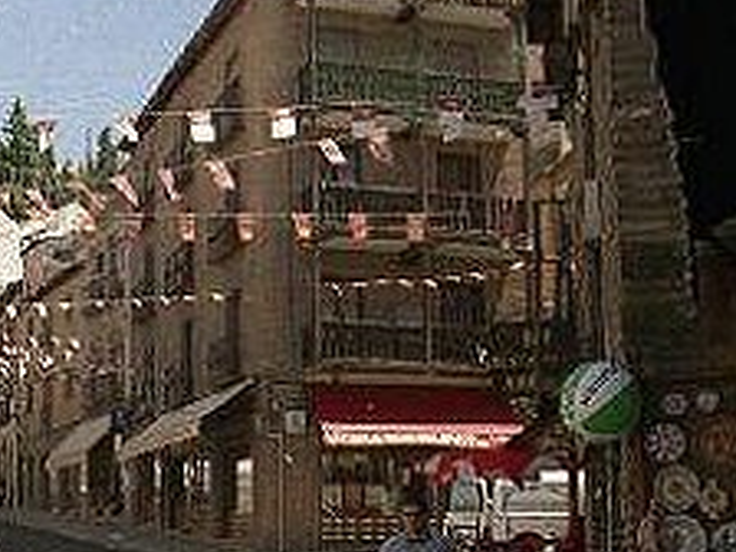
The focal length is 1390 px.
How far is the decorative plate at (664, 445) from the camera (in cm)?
676.6
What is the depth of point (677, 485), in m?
6.71
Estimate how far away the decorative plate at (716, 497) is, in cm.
666.0
